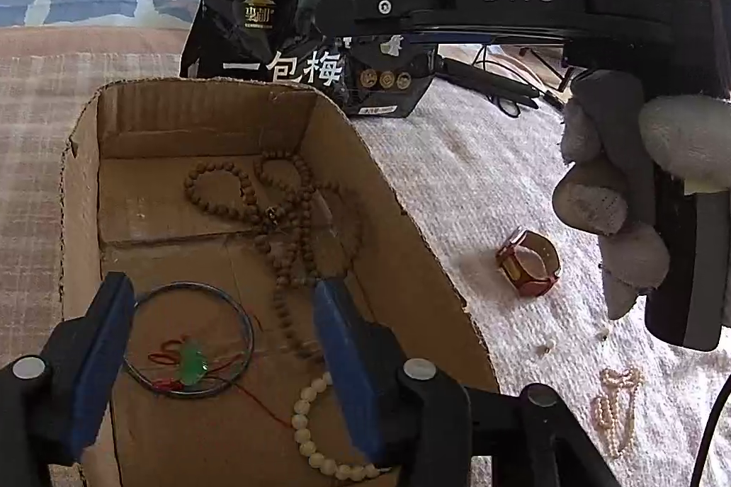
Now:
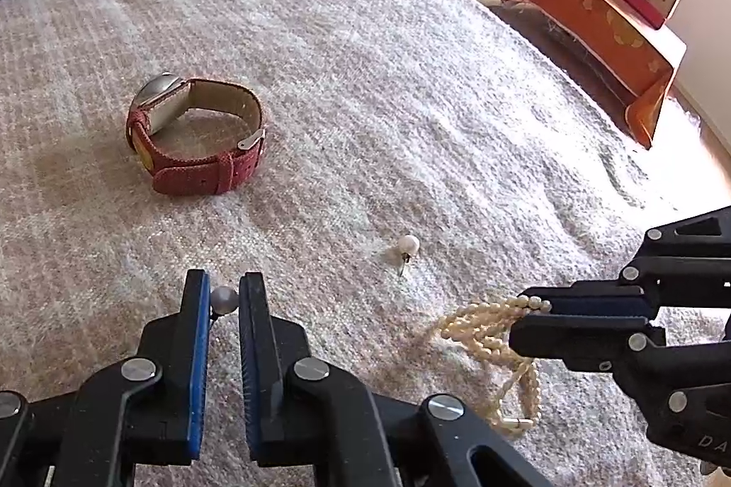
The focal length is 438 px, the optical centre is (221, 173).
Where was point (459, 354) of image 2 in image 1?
[622, 387]
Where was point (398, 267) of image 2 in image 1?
[601, 342]
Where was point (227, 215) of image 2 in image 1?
[543, 308]
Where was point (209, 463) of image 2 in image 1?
hidden
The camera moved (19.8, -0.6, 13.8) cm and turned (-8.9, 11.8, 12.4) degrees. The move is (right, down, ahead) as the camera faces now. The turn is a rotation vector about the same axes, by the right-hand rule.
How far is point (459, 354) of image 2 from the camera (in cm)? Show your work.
Same point in image 1: (622, 387)
Lens distortion: too large to triangulate
Depth ≈ 14.2 cm
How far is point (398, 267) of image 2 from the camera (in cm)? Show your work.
Same point in image 1: (601, 342)
Lens distortion: too large to triangulate
Depth ≈ 16.7 cm
